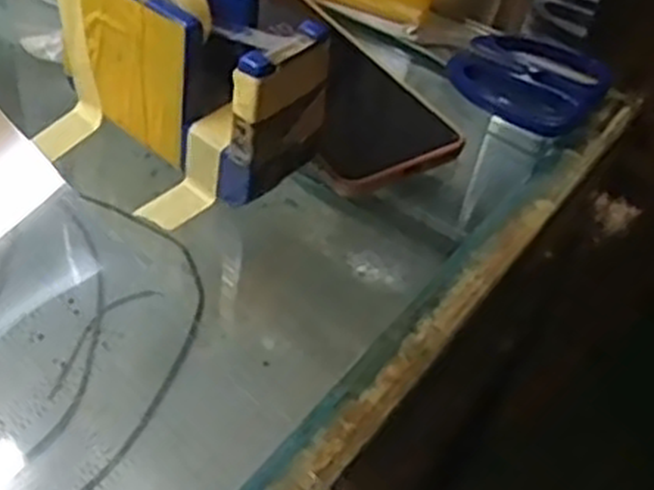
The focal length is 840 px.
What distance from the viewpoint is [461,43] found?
0.501 meters

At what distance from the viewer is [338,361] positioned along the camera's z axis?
0.548m

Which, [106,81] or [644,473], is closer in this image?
[106,81]

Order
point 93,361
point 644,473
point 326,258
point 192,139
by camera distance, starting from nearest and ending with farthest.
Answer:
1. point 192,139
2. point 93,361
3. point 326,258
4. point 644,473

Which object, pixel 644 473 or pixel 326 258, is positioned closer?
pixel 326 258

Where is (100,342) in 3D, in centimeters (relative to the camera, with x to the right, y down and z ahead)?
(-14.5, 6.2, 52.6)

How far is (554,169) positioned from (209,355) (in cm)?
23.3

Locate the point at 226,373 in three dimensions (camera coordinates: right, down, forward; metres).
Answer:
(-0.064, 0.080, 0.526)

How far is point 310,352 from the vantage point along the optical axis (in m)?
0.550

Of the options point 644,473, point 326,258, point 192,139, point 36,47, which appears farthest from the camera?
point 644,473

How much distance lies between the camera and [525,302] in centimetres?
141.6

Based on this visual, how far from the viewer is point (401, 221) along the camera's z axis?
63.3cm

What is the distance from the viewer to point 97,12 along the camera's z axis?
0.373m

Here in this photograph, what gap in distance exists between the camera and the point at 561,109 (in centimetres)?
47.2

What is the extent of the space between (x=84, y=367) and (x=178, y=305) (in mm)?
77

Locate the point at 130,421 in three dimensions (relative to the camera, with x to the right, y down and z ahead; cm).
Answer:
(-11.4, 10.3, 48.1)

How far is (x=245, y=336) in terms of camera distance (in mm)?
551

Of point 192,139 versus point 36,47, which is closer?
point 192,139

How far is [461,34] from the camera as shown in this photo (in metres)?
0.504

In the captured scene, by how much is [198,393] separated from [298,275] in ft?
0.403

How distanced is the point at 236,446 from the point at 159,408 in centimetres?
5.0

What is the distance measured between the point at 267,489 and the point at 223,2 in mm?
206
